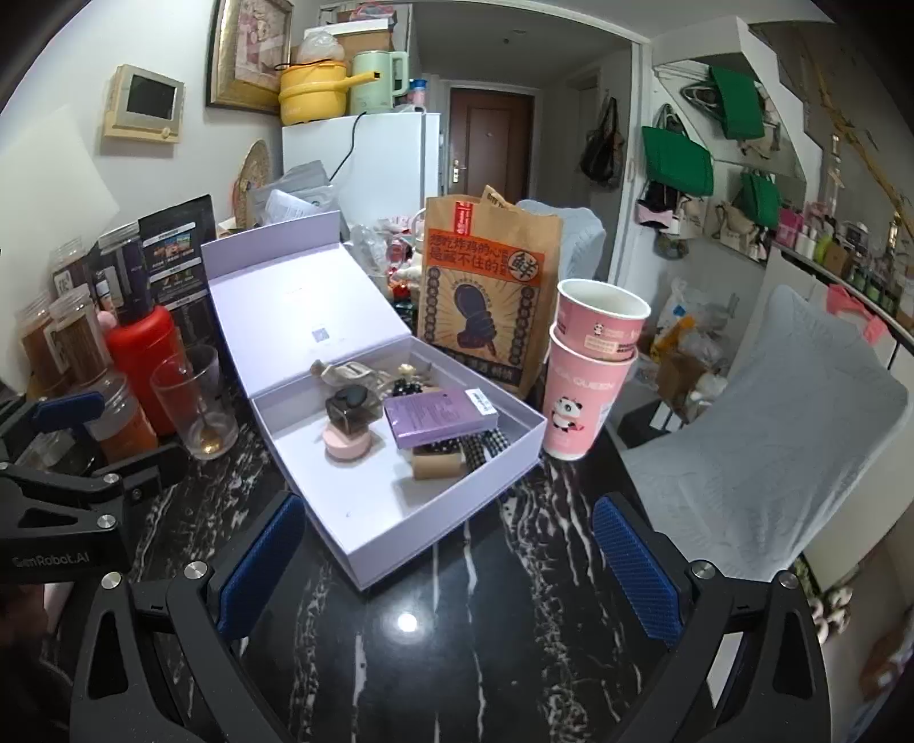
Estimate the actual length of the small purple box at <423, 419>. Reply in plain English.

End to end, the small purple box at <423, 419> spans about 9.0 cm.

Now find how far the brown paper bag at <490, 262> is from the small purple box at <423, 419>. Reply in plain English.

Going straight from the small purple box at <423, 419> to the brown paper bag at <490, 262> covers 19.0 cm.

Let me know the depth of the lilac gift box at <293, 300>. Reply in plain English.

From the lens, the lilac gift box at <293, 300> is about 42.3 cm away.

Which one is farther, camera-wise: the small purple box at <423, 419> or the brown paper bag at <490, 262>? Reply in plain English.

Given the small purple box at <423, 419> and the brown paper bag at <490, 262>, the farther one from the lens is the brown paper bag.

